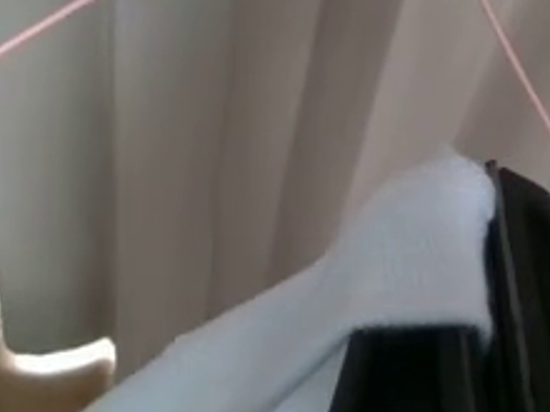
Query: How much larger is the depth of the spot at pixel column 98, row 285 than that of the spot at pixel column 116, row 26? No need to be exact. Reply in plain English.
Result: Estimated 21 in.
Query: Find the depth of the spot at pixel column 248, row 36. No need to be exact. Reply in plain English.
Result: Its depth is about 30 in.
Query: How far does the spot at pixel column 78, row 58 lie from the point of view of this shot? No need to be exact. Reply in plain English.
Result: 33 in, roughly.
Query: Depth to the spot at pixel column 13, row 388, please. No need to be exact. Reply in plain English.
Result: That's 53 in.
